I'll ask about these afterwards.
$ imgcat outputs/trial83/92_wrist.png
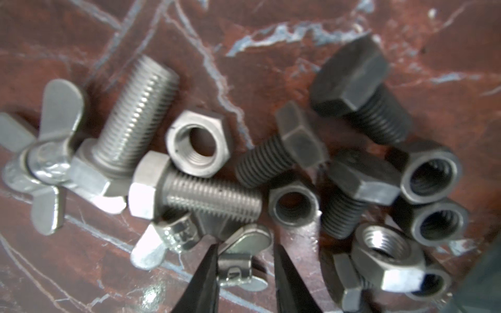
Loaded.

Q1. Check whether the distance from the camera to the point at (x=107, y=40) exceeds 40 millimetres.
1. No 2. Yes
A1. 2

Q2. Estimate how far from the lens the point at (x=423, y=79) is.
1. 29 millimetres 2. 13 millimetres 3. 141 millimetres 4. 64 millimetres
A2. 4

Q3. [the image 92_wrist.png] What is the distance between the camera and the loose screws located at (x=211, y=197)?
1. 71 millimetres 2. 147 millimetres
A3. 1

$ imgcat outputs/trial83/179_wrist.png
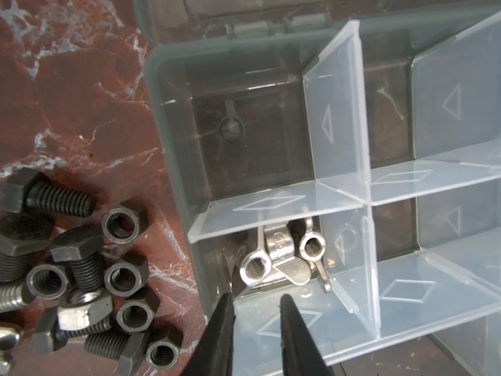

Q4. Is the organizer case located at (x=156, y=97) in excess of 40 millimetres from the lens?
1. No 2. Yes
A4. 2

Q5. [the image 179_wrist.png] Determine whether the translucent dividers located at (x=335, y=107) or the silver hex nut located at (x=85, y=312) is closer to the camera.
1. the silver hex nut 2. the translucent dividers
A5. 2

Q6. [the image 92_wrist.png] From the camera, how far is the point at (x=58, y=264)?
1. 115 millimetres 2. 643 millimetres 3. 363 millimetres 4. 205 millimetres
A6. 1

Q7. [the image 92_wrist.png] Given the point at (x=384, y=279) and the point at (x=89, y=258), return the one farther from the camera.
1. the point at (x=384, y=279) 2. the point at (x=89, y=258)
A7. 2

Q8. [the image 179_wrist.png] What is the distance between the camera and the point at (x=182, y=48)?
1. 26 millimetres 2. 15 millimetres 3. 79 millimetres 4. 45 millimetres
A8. 3

